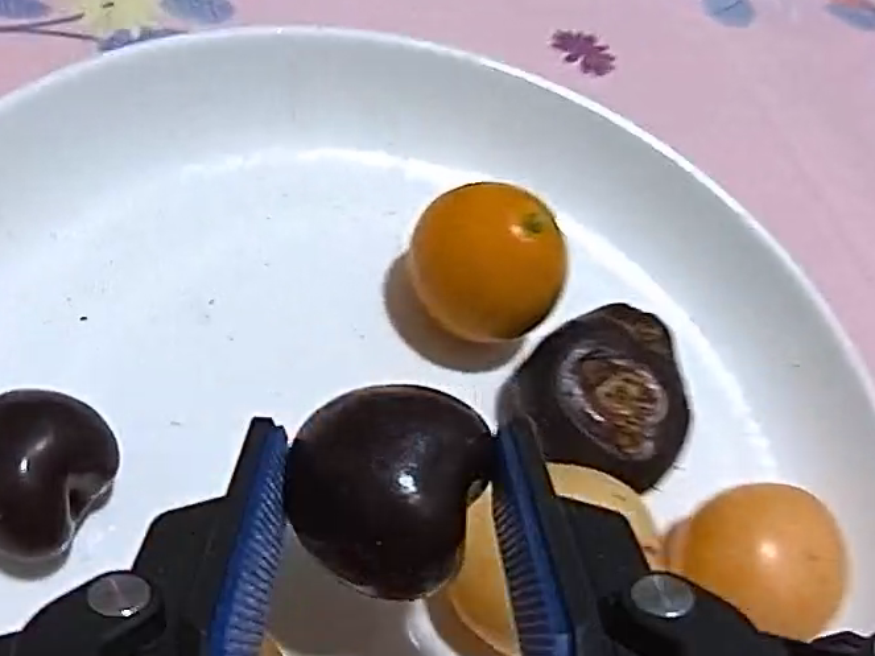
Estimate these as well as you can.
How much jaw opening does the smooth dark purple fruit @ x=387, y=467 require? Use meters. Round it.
0.03 meters
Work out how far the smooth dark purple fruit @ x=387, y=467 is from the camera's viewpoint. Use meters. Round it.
The camera is 0.11 meters from the smooth dark purple fruit @ x=387, y=467.
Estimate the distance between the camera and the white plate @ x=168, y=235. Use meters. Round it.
It's 0.19 meters away.
